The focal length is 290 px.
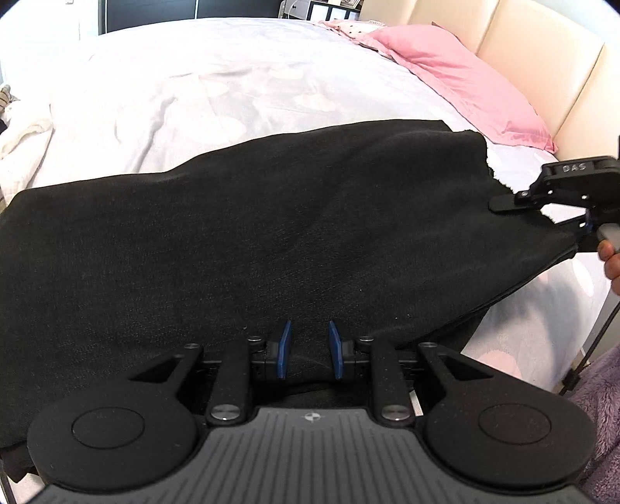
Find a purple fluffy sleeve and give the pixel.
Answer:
(604,406)

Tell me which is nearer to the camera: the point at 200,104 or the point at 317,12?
the point at 200,104

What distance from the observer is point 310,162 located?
0.20m

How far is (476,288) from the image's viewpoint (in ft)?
0.55

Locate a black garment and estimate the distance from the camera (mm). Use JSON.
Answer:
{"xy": [271, 240], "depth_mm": 171}

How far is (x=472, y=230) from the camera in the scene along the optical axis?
197mm

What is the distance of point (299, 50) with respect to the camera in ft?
2.10

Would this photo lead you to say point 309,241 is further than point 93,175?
No

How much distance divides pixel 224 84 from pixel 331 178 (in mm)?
352

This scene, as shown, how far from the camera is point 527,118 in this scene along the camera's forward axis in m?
0.61

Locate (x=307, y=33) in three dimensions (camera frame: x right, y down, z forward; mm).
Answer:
(-19, -889, 887)

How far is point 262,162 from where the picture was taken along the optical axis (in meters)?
0.20

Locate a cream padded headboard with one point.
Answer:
[550,69]

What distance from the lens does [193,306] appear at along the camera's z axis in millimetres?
147

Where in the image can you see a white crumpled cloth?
(23,132)

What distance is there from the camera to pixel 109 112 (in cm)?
30.4

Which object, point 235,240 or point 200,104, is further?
point 200,104

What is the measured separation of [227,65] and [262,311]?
554 mm

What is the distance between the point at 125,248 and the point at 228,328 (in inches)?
3.13

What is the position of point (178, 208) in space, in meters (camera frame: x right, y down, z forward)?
(-0.086, -0.032, 0.170)

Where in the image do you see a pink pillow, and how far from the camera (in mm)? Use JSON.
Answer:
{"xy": [465, 81], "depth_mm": 649}

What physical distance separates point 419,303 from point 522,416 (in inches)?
4.62
